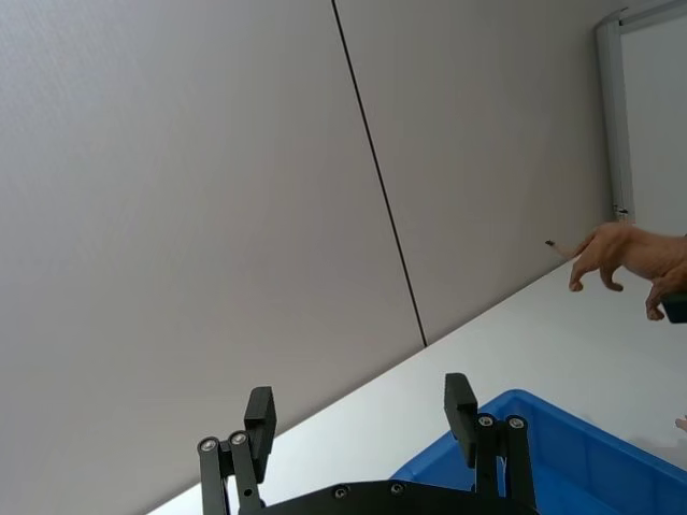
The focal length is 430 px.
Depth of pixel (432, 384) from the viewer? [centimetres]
53.0 cm

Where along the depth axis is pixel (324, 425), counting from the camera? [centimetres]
51.6 cm

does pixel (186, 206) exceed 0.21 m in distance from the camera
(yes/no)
yes

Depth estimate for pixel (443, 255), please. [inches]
23.9 in

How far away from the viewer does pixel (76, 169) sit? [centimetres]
39.5 cm

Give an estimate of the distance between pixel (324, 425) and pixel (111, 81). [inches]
17.2 in

